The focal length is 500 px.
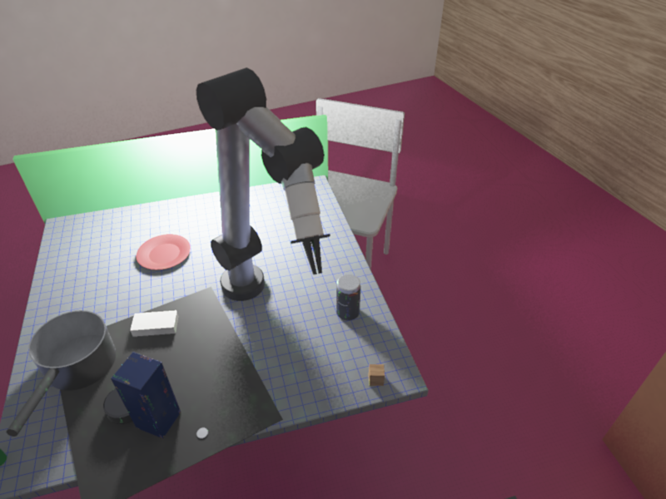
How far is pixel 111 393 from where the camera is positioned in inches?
45.10

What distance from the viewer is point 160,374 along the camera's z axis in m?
1.026

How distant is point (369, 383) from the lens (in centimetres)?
119.6

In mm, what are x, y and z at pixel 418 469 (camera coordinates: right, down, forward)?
(326, 840, 1924)

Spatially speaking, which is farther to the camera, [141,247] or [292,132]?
[141,247]

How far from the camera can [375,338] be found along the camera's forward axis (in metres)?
1.306

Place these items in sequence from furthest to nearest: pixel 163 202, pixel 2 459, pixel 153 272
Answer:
1. pixel 163 202
2. pixel 153 272
3. pixel 2 459

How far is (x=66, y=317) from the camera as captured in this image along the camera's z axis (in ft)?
4.105

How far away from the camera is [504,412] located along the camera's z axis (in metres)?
2.102

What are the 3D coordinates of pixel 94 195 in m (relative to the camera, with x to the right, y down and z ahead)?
(-0.789, -0.180, 1.668)

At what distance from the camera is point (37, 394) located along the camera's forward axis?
1062 millimetres

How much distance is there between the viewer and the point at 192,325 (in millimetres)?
1337

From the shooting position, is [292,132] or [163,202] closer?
[292,132]

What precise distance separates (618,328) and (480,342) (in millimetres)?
686

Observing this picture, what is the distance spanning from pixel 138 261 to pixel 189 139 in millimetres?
429

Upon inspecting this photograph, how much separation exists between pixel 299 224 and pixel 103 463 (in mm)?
651

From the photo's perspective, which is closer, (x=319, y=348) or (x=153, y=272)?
(x=319, y=348)

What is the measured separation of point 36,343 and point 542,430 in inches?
72.42

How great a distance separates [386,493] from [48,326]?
4.272 ft

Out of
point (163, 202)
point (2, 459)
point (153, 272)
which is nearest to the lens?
point (2, 459)

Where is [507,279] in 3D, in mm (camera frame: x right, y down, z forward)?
(925, 161, 2675)

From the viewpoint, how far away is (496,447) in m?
1.987

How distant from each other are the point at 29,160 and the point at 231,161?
0.846 metres
